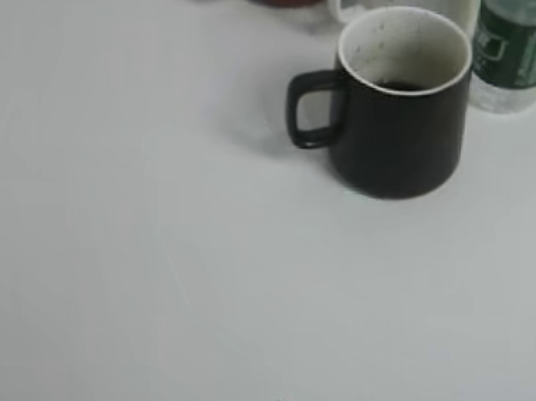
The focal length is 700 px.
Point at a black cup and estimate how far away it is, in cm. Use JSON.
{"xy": [399, 102], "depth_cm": 39.5}
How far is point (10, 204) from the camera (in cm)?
44.2
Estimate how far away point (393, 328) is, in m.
0.397
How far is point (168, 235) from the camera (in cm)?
43.1
